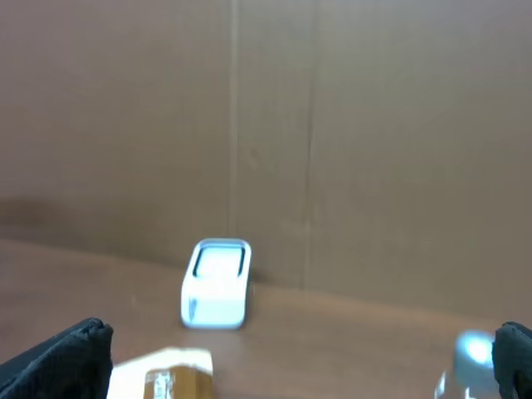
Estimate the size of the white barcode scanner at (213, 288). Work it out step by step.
True span ≈ 14.1 cm
Opposite edges: (210, 327), (219, 238)
Apparent span = √((219 - 210)² + (327 - 238)²) = 89 px
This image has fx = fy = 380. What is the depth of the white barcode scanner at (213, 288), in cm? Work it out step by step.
Distance from the camera = focal length × true span / apparent span = 380 × 14.1 / 89 = 60.2 cm
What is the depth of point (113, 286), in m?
0.649
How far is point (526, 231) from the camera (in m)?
0.558
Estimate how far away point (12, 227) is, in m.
0.867
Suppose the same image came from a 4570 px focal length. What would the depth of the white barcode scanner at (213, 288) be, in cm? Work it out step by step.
Distance from the camera = focal length × true span / apparent span = 4570 × 14.1 / 89 = 724.0 cm
